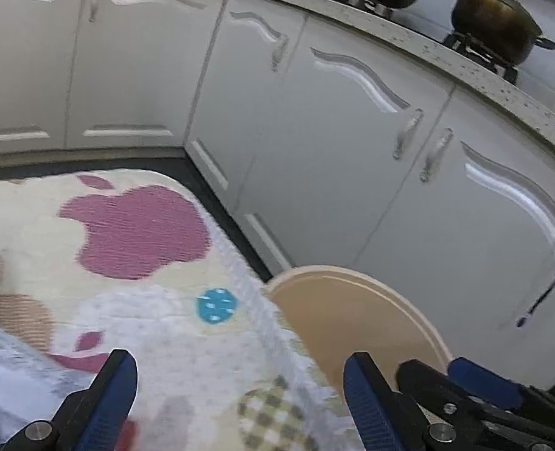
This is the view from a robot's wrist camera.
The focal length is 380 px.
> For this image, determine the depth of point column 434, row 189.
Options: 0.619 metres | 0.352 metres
0.619 metres
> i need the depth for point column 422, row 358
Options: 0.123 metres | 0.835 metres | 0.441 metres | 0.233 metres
0.441 metres
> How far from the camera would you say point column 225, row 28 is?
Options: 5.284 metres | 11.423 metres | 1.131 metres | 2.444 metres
1.131 metres
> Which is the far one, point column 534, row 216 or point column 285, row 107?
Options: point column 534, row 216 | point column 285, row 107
point column 285, row 107
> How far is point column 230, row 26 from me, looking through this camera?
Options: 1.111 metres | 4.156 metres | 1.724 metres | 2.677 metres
1.111 metres
